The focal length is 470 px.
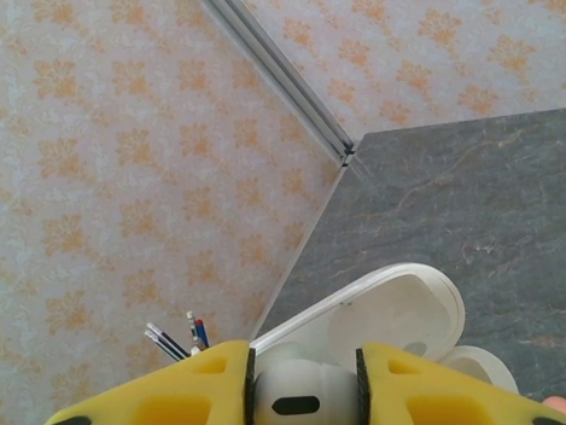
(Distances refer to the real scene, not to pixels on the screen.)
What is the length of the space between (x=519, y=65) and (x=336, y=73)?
0.28m

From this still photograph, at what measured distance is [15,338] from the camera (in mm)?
569

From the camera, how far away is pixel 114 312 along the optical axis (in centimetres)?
64.2

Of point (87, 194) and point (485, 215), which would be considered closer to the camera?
point (485, 215)

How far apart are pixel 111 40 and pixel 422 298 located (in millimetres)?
636

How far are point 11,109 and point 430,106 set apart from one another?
0.56 meters

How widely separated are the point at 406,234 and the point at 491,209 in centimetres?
11.4

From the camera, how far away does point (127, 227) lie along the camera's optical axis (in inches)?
25.51

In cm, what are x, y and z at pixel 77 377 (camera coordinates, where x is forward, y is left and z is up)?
(61.5, 25.6, -20.6)

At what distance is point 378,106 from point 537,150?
27.1cm

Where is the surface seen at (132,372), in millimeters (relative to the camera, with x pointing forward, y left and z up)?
(659, 203, -215)

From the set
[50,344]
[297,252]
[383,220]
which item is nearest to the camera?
[50,344]

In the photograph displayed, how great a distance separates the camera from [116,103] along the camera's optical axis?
2.073 feet

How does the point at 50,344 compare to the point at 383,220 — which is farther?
the point at 383,220

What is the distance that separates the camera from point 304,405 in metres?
0.09

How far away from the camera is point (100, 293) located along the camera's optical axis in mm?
629

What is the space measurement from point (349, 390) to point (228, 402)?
0.03 m

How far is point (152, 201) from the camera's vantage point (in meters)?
0.67

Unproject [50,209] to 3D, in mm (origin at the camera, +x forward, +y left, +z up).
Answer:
(588, 282, 4)

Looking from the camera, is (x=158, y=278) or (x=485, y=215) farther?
(x=158, y=278)

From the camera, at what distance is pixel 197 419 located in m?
0.07

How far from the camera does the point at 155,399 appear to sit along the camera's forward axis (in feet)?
0.24

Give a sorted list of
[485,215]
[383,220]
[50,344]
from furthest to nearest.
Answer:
[383,220]
[50,344]
[485,215]
